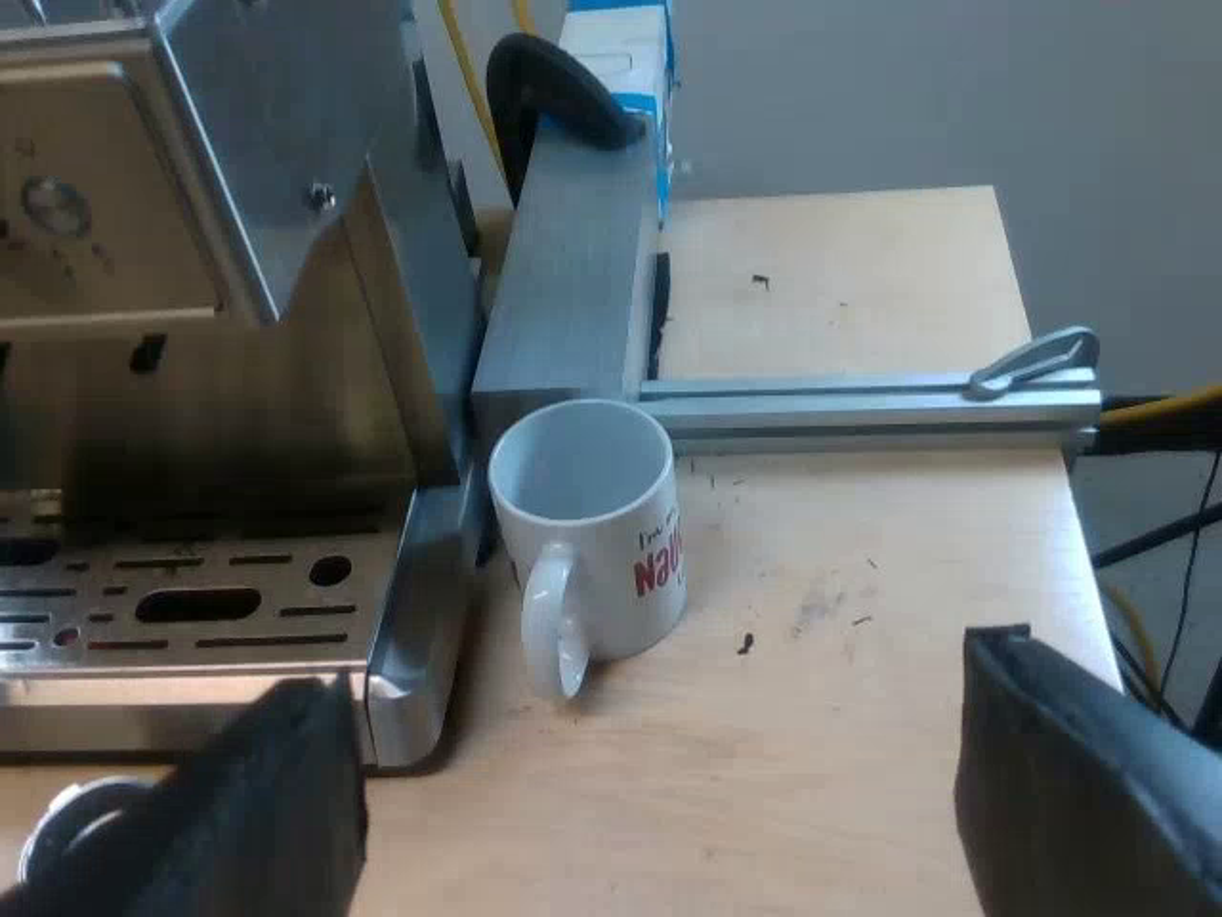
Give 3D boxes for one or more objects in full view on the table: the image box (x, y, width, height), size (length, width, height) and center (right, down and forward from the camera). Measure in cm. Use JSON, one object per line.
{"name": "white mug", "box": [489, 399, 196, 300], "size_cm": [11.8, 7.9, 9.5], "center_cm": [-0.6, 4.7, 52.5]}

